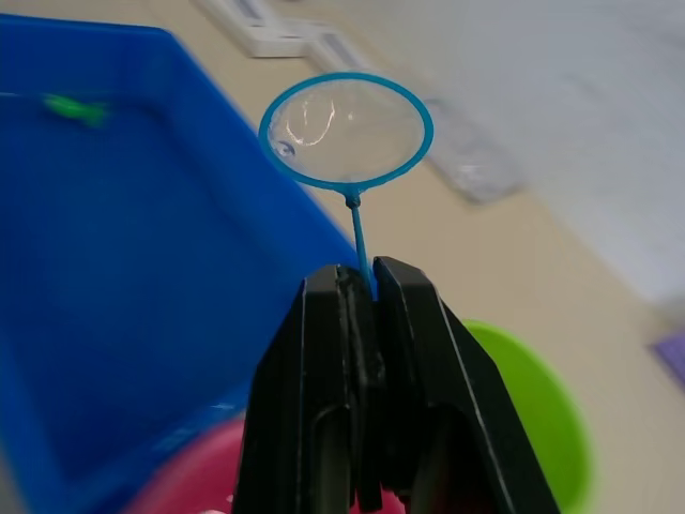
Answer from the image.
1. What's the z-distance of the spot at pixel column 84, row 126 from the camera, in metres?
0.306m
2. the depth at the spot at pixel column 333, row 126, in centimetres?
17.3cm
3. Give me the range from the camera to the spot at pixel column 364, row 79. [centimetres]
18.6cm
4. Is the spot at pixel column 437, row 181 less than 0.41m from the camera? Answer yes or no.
no
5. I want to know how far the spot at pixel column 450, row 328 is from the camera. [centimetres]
6.8cm
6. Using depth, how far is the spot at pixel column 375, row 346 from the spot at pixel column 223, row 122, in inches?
11.0in
